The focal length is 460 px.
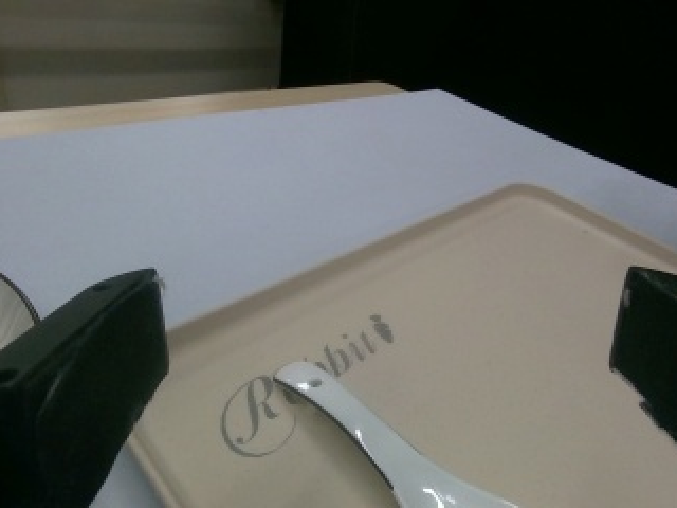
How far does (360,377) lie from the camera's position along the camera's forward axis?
202 mm

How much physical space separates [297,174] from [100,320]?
0.954 ft

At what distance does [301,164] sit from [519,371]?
0.747 feet

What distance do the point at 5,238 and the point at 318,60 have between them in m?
1.289

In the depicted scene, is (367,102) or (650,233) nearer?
(650,233)

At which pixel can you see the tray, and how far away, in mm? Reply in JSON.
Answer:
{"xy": [529, 286], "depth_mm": 288}

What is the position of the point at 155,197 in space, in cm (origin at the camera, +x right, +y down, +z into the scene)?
(-11.5, -3.5, 28.8)

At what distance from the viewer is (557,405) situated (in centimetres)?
21.2

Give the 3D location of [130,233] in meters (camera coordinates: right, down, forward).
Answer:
(-0.116, -0.011, 0.254)

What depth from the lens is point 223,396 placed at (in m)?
0.180

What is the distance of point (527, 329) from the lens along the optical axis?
9.95 inches

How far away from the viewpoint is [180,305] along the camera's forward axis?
0.715ft

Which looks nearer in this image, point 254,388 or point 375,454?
point 375,454

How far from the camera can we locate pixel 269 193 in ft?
1.047

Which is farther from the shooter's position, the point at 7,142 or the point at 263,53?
the point at 263,53

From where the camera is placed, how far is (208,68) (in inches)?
59.22

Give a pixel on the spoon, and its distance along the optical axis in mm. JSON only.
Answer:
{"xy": [371, 434], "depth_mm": 165}

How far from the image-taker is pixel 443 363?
0.220 meters

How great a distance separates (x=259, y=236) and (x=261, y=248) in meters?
0.013
